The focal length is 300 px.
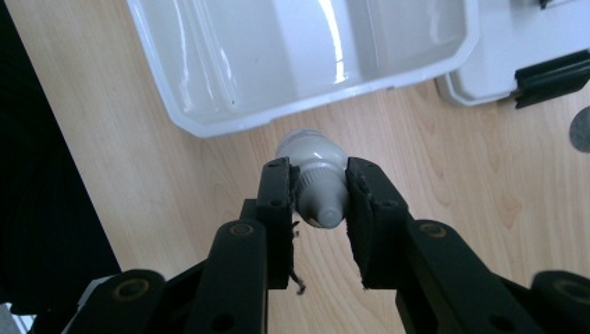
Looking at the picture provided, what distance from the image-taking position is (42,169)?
38.4 centimetres

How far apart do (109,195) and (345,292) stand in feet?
0.875

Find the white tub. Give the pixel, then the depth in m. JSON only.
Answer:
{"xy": [299, 56], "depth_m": 0.281}

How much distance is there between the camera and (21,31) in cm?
27.1

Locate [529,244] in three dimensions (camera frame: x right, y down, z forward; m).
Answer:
(0.259, 0.086, 0.331)

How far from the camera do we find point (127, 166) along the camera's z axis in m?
0.296

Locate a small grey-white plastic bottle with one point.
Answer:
(316, 174)

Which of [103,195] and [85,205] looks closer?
[103,195]

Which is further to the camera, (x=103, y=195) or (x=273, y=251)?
(x=103, y=195)

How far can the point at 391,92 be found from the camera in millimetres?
294

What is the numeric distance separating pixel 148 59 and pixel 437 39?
174 millimetres

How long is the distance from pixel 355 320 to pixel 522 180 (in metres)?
0.235

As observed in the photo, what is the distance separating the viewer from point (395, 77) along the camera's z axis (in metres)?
0.165

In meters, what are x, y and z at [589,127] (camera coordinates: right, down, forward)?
(0.304, -0.041, 0.310)

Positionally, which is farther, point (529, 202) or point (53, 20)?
point (529, 202)

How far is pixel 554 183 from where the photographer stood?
0.319 m

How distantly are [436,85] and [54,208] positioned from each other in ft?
1.570

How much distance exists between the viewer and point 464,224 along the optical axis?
1.060 feet

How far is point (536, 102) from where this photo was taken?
0.281 m
